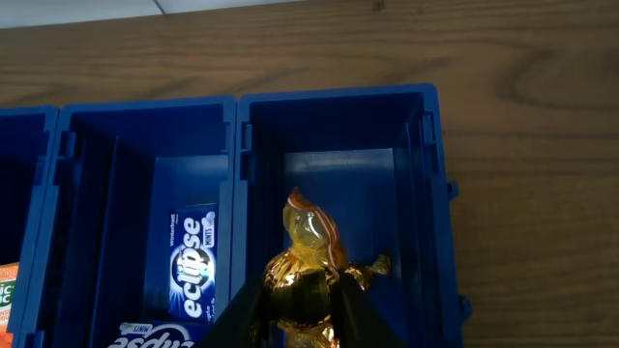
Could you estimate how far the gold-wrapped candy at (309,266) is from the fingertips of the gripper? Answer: The gap between the jaw tips and the gold-wrapped candy at (309,266) is about 0.1 inches.
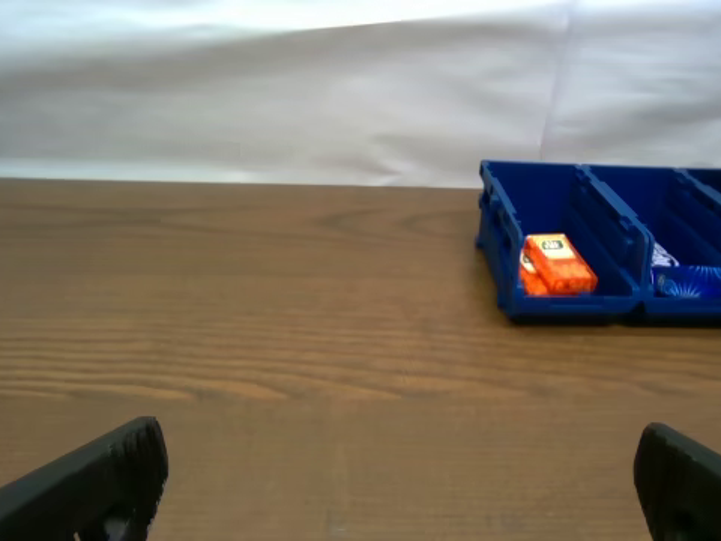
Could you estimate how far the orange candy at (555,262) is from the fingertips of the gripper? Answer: The gap between the jaw tips and the orange candy at (555,262) is about 12.6 inches.
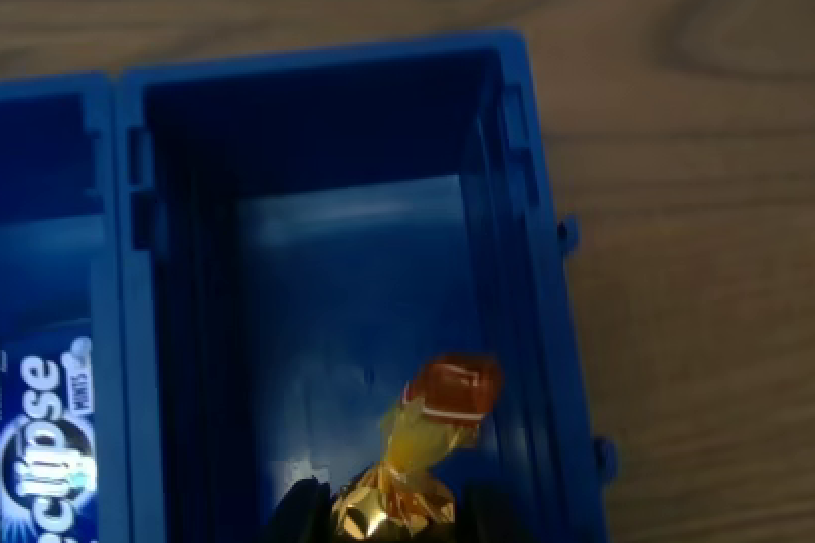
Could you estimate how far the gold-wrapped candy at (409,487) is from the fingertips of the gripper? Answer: The gap between the jaw tips and the gold-wrapped candy at (409,487) is about 0.4 inches.
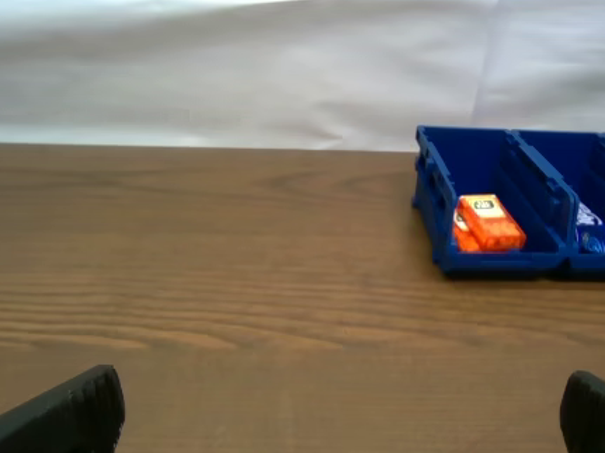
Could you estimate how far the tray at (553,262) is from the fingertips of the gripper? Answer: The gap between the jaw tips and the tray at (553,262) is about 12.9 inches.
